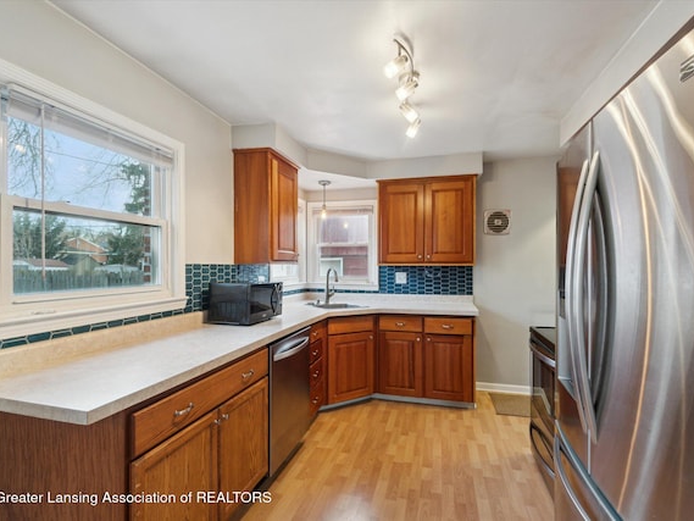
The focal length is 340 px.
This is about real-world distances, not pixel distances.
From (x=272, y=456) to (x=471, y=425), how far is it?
1687 millimetres

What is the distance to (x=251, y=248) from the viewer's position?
8.90 feet

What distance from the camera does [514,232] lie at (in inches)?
140

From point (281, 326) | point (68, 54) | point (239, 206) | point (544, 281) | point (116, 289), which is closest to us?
point (68, 54)

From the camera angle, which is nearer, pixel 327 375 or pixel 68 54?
pixel 68 54

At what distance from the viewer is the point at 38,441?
44.4 inches

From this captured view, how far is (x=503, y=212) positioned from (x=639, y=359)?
3.11 metres

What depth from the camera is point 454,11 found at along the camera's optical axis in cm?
143

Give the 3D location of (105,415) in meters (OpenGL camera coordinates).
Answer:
(-0.72, -0.46, -1.00)

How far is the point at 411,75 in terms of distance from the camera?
1804 mm

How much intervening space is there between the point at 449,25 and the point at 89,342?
7.19 feet

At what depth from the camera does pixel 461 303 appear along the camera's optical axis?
358cm

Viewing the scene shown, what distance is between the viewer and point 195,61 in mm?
1837

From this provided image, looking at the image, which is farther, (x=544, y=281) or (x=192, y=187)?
(x=544, y=281)

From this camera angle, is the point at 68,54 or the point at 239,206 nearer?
the point at 68,54

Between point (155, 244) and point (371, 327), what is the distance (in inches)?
78.5

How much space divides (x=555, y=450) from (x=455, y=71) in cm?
190

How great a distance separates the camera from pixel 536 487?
202 centimetres

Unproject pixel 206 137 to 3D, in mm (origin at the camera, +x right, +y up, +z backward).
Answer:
(-1006, 882, -2428)

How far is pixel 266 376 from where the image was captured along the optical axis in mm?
1976

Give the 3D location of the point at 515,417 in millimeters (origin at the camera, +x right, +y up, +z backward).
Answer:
(1471, -1377, -2965)

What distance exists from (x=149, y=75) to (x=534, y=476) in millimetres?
3336

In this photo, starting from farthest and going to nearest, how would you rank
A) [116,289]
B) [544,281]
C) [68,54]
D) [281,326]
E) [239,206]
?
[544,281]
[239,206]
[281,326]
[116,289]
[68,54]
